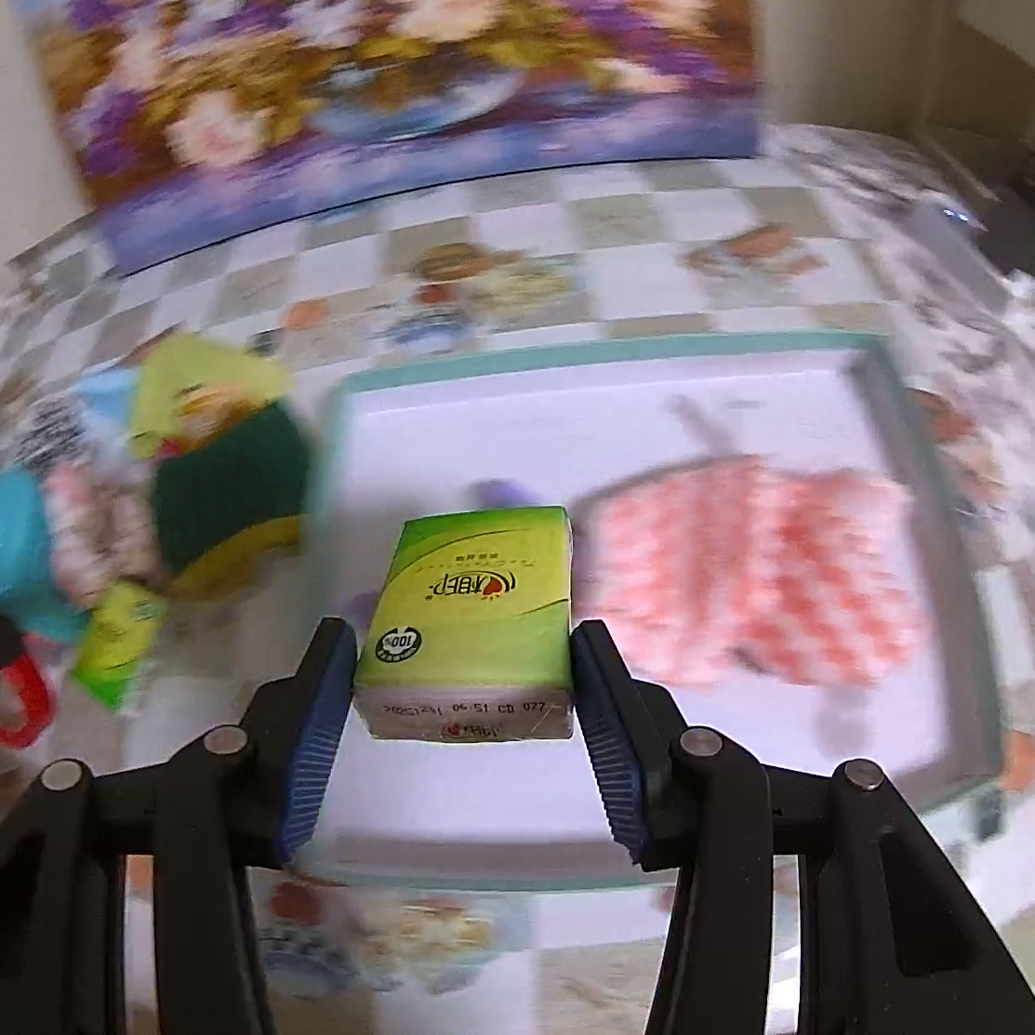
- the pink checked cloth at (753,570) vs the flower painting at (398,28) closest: The pink checked cloth
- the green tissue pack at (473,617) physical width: 4.3 cm
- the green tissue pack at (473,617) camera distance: 11.9 cm
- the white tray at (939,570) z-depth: 19.6 cm
